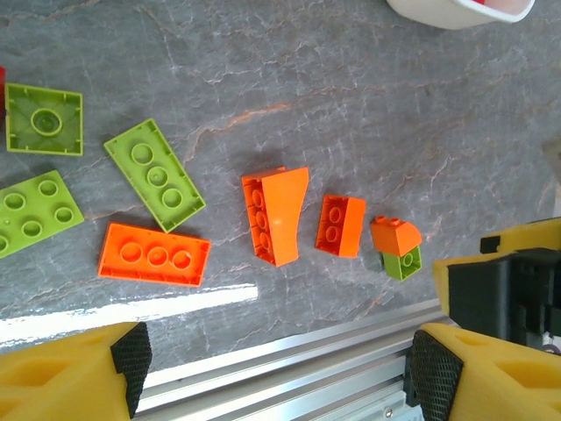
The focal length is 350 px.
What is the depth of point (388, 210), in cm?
34.3
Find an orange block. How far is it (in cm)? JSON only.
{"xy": [137, 253], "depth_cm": 21.1}
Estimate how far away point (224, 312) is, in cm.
25.9
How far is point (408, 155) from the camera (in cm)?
34.9
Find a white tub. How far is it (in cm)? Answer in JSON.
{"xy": [441, 13], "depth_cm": 29.1}
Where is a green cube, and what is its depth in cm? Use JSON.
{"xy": [44, 117], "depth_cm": 17.0}
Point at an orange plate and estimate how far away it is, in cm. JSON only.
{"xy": [342, 218], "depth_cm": 27.5}
